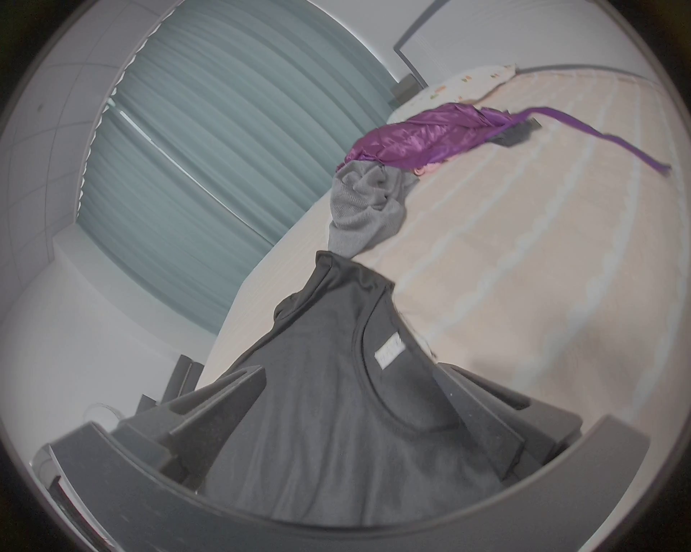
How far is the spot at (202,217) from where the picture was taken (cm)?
137.9
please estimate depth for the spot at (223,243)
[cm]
154.9
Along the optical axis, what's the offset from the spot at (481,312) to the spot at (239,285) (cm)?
168.1
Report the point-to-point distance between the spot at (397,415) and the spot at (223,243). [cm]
189.9
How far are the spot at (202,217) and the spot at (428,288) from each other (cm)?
189.1
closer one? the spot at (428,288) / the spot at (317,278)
spot at (428,288)
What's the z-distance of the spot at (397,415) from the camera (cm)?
12.6
